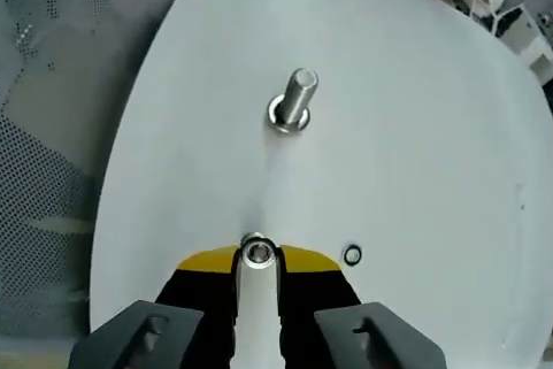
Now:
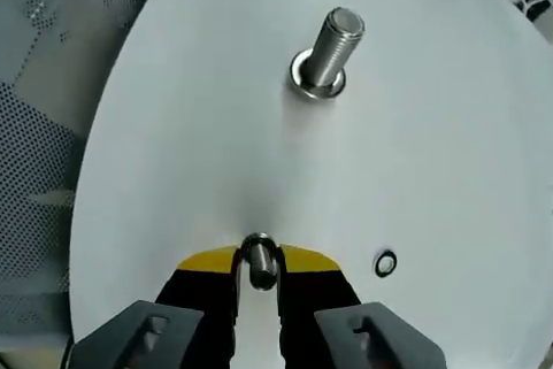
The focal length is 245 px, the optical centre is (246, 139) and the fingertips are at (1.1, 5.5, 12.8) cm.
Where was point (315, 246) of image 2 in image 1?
[308, 245]
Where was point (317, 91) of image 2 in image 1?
[288, 126]
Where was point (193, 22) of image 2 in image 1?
[189, 72]
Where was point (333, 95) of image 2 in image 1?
[301, 129]
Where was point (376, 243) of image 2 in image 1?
[344, 239]
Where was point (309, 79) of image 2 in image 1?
[282, 118]
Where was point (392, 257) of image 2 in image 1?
[357, 250]
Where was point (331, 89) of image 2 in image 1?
[298, 124]
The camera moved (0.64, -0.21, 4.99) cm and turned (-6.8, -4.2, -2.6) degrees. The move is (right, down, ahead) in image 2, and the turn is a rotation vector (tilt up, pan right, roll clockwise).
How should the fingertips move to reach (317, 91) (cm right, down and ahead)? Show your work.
In image 1: (288, 126)
Lens distortion: small
With the camera's turn undone = (288, 126) rotated by (6.8, 4.2, 2.6) degrees = (309, 98)
Parallax in x = 309 - 317 = -8 px, too small to triangulate
Depth ≈ 14.3 cm
Right of the camera ≈ 4.4 cm
Down from the camera ≈ -3.0 cm
Offset = (right, down, depth) - fingertips = (4.4, -3.0, 14.3) - (1.1, 5.5, 12.8) = (3.3, -8.5, 1.5) cm
If I closed now, would that point be between the fingertips? no
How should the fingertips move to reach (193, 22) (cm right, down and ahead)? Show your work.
In image 1: (189, 72)
Lens distortion: too large to triangulate
Depth ≈ 17.8 cm
Right of the camera ≈ -4.2 cm
Down from the camera ≈ -9.5 cm
Offset = (right, down, depth) - fingertips = (-4.2, -9.5, 17.8) - (1.1, 5.5, 12.8) = (-5.3, -15.0, 5.0) cm
If I closed now, would that point be between the fingertips? no
